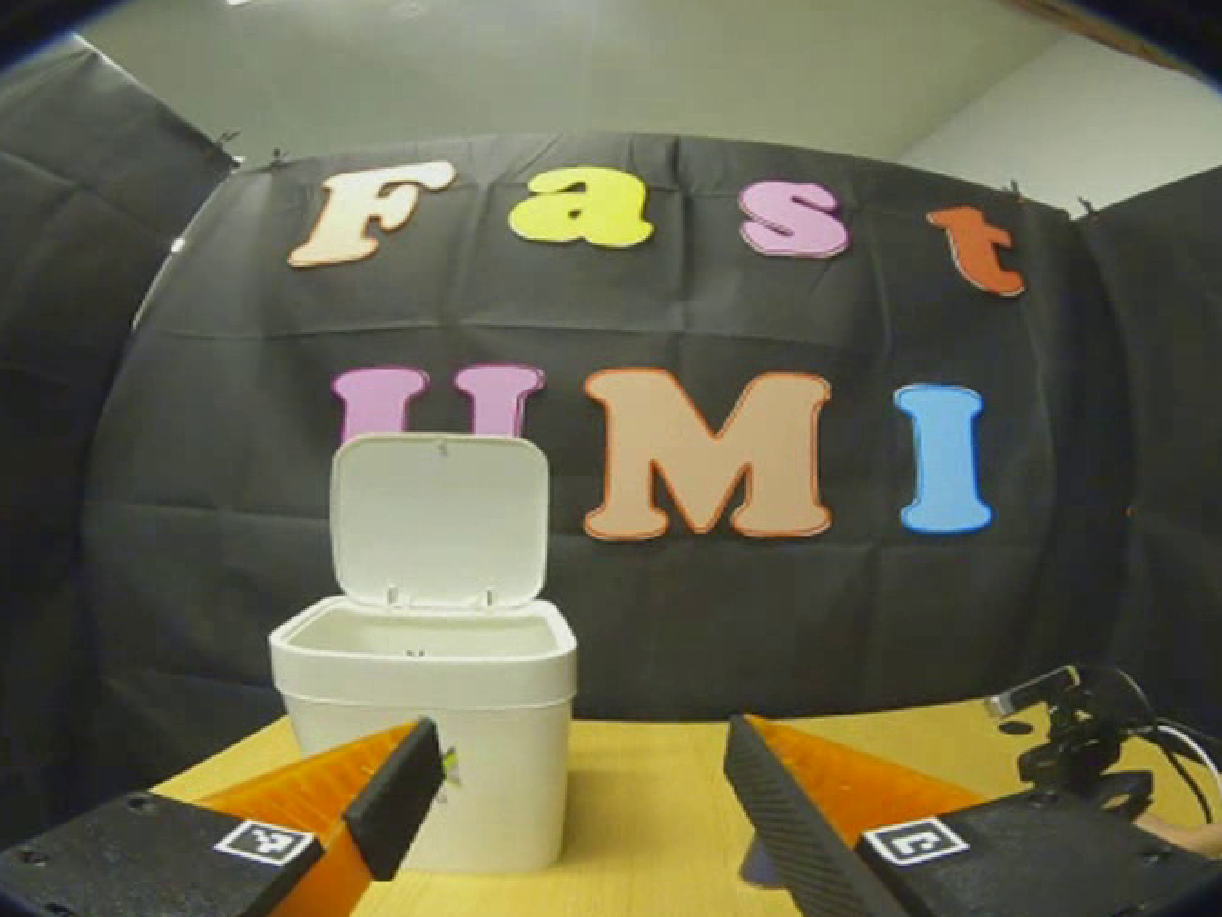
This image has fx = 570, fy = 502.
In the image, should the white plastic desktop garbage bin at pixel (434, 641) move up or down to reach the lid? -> up
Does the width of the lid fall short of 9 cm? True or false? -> false
